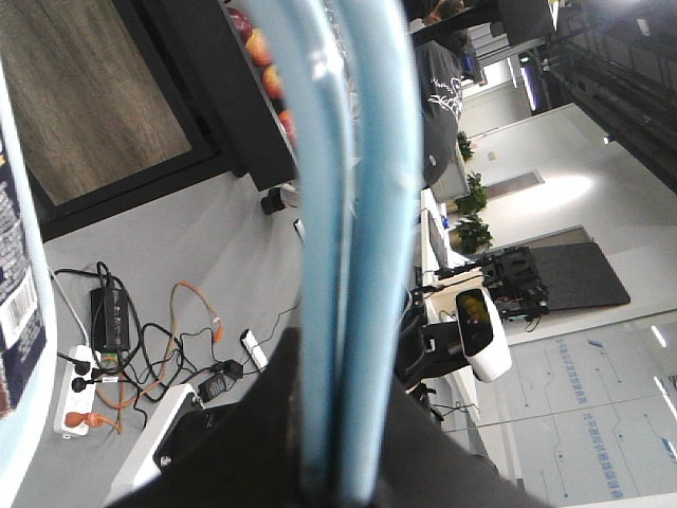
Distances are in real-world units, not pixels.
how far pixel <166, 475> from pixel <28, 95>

51.7 inches.

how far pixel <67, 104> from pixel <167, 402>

35.5 inches.

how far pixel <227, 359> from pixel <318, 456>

80.6 inches.

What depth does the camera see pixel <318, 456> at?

3.2 inches.

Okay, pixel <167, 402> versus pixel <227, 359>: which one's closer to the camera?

Pixel <167, 402>.

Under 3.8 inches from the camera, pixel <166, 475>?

Yes.

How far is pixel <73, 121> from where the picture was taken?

46.3 inches.

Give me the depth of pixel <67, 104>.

45.6 inches.

